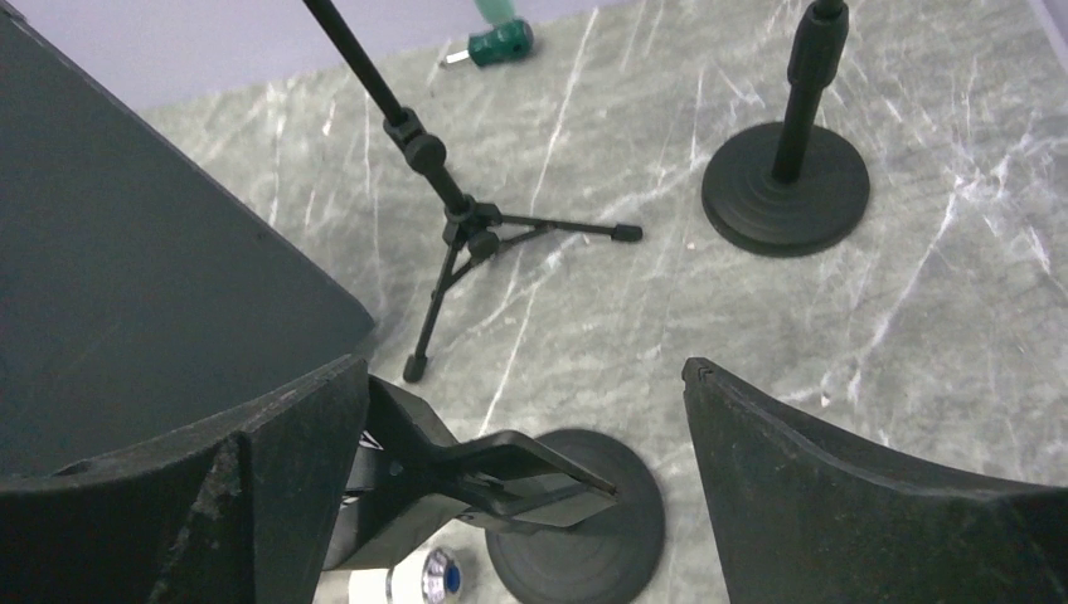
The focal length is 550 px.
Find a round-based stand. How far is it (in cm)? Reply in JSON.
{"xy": [780, 219], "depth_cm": 36.9}
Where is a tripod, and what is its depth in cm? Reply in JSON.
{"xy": [472, 217], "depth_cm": 36.5}
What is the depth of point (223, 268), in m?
0.328
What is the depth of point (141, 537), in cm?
6.8
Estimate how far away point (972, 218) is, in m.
0.351
